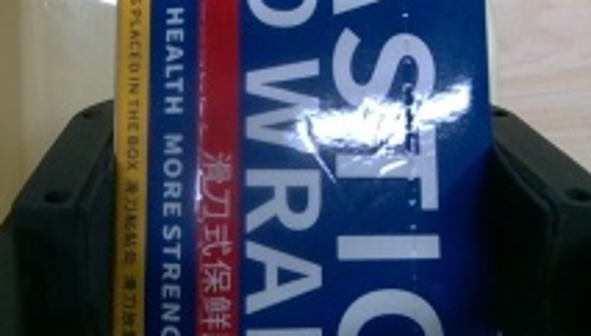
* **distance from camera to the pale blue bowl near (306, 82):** not in this picture
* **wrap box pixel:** (320, 48)
